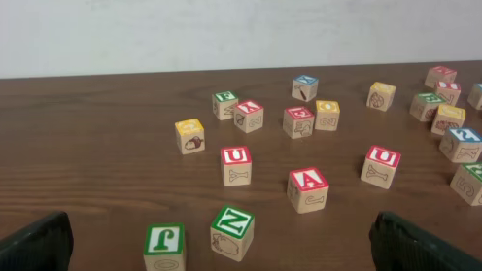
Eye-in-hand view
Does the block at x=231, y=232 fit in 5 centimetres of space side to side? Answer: Yes
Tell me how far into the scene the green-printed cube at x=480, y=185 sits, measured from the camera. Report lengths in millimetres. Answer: It's roughly 299 millimetres from the lens.
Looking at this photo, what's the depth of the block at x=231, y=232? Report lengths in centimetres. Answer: Maybe 25.7 centimetres.
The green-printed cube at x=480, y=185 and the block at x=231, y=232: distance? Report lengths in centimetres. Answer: Around 24.6 centimetres, point to point.
